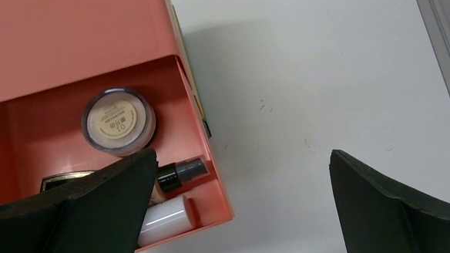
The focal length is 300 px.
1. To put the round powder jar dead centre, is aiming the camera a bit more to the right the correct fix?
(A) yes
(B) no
(B) no
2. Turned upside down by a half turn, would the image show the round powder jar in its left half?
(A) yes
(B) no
(B) no
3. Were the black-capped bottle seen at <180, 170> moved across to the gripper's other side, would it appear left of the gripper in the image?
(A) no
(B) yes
(A) no
